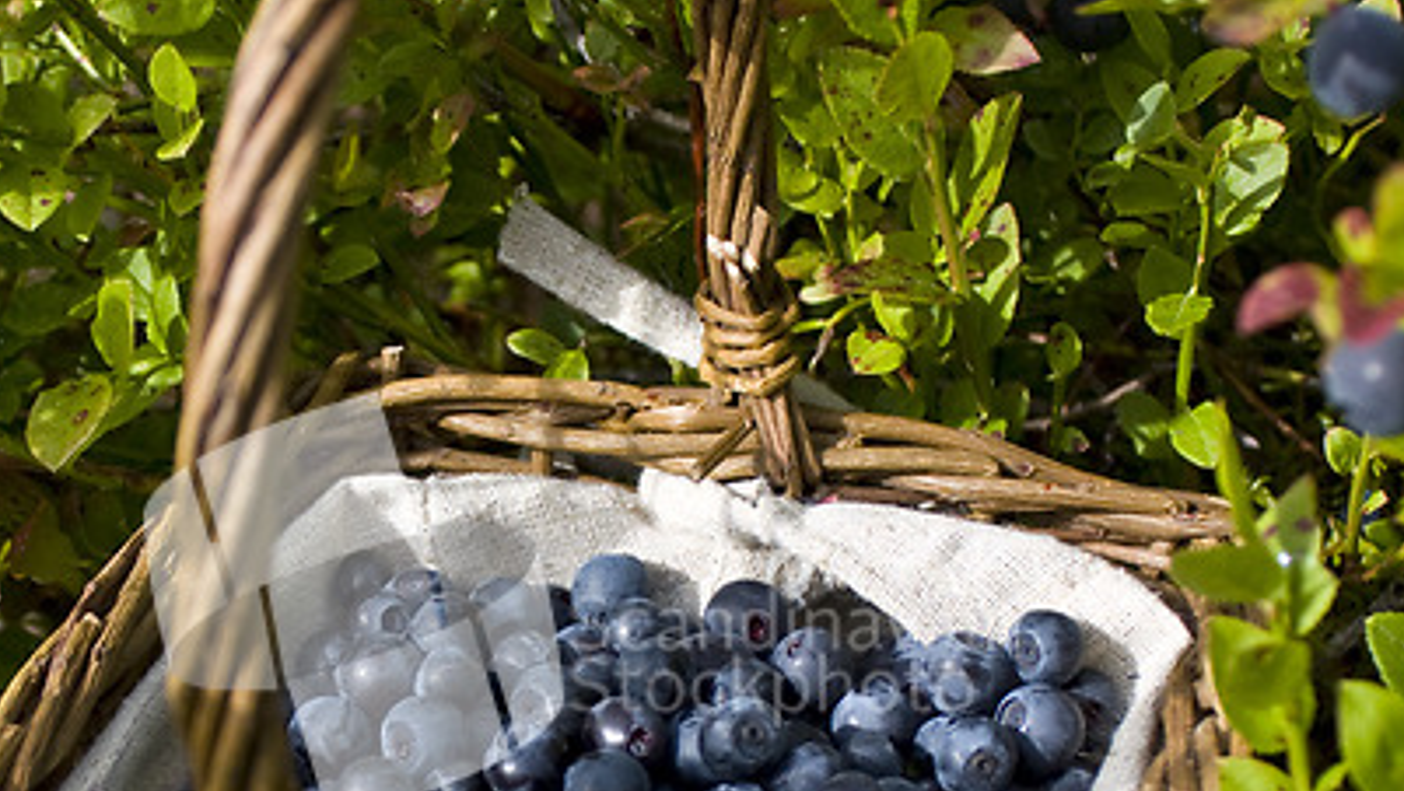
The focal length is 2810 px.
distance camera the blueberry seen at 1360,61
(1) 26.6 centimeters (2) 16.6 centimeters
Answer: 1
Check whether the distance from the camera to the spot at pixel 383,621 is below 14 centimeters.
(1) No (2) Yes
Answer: 1
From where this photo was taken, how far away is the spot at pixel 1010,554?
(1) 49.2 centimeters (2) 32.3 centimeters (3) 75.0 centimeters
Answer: 2
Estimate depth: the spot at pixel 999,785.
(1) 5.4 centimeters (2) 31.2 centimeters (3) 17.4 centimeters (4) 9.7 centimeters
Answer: 2
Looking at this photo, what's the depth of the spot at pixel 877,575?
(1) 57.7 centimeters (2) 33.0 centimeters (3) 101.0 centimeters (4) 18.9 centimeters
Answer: 2
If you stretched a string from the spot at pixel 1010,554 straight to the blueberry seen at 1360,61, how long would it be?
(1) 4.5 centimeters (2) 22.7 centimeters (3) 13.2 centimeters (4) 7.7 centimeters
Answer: 4
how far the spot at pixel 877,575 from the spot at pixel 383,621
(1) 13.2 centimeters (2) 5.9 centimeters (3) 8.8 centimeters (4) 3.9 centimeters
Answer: 2
